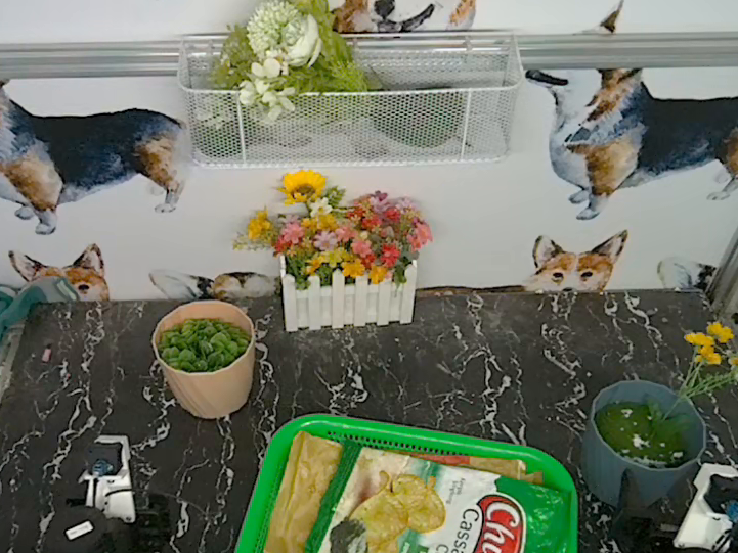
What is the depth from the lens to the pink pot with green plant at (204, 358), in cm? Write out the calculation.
Opposite edges: (204, 301), (204, 415)
True span ~ 16.3 cm
Apparent span = 415 - 301 = 114 px
Focal length ~ 760 px
Distance = focal length * true span / apparent span = 760 * 16.3 / 114 = 108.7 cm
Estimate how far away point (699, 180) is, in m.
1.12
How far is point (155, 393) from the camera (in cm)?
112.4
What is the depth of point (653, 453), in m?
0.95
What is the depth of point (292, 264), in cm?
112.6
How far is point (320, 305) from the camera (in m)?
1.16
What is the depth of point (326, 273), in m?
1.12
